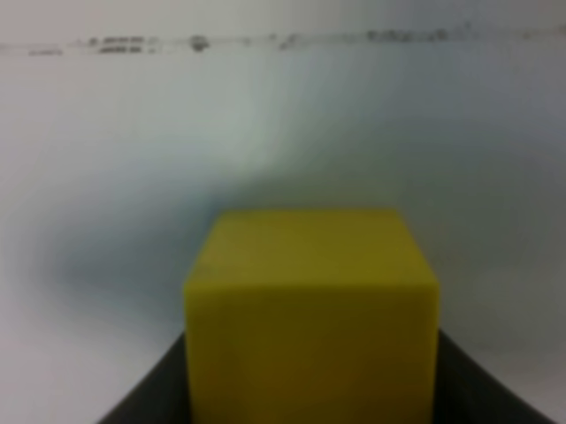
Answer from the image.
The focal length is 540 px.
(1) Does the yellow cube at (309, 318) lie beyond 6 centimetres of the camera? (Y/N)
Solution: Y
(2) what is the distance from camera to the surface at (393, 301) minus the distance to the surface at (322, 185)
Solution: about -3.0 centimetres
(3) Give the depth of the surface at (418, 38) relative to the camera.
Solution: about 10.9 centimetres
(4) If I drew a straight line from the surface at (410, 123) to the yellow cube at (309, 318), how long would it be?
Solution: about 4.9 centimetres
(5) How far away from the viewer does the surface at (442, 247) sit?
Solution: about 12.1 centimetres
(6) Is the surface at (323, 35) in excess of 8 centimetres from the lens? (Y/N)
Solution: Y
